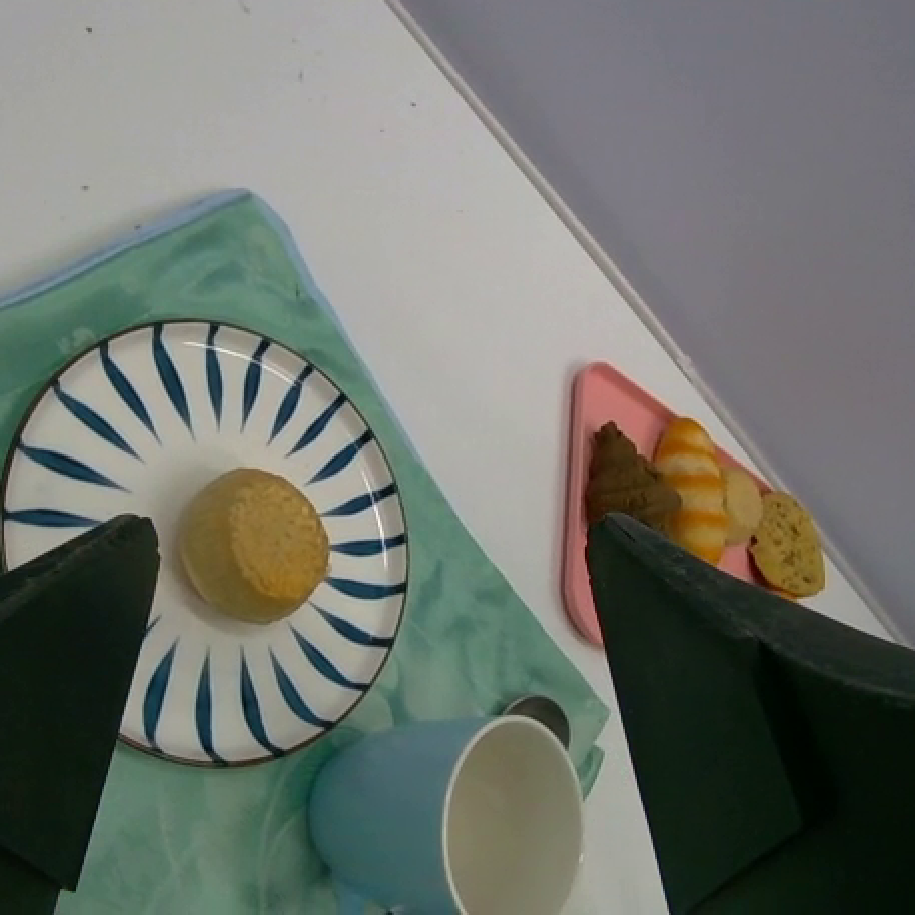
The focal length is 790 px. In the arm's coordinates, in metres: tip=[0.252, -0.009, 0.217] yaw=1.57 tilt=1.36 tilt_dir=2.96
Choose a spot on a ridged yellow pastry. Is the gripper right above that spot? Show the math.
Ridged yellow pastry: pixel (251, 539)
Where the gripper would land: (40, 655)
Error right in the image ≈ 0.064 m
Error up in the image ≈ 0.048 m
Image right, in the arm's axes = (cos(yaw), sin(yaw)) = (cos(1.57), sin(1.57)) = (0.001, 1.000)
Image up, in the arm's axes = (-sin(yaw), cos(yaw)) = (-1.000, 0.001)
Move = error right * image right + error up * image up = 0.064 * (0.001, 1.000) + 0.048 * (-1.000, 0.001) = (-0.048, 0.064) m
Goal = tip + move = (0.252, -0.009) + (-0.048, 0.064) = (0.204, 0.055) m
Length of the move = sqrt((-0.048)^2 + 0.064^2) = 0.080 m
Lined up (within 0.02 m)? 0.080 >= 0.02, so no
